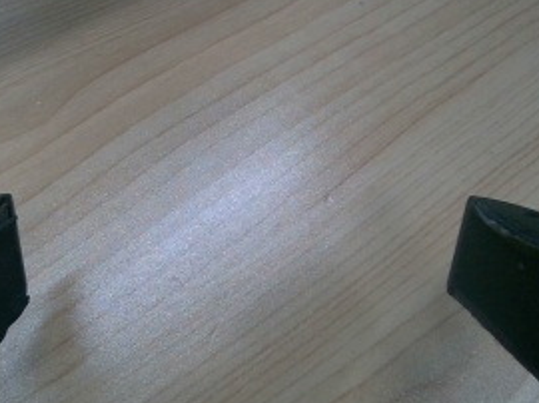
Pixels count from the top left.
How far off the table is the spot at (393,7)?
0.0 centimetres
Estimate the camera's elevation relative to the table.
11.3 centimetres
